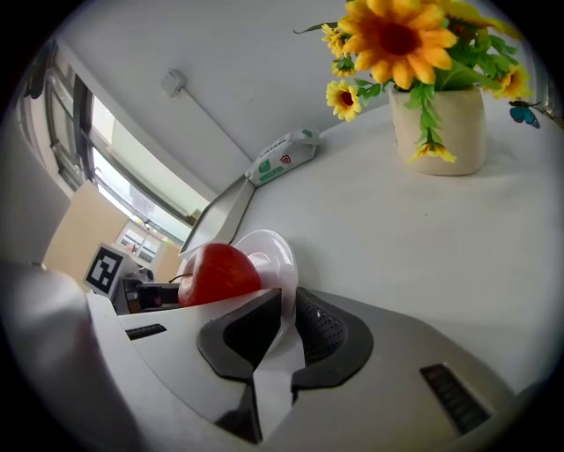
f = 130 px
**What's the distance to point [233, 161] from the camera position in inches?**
around 21.0 inches

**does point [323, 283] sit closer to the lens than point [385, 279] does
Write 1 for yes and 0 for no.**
0

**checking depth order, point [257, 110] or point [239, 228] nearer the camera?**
point [239, 228]

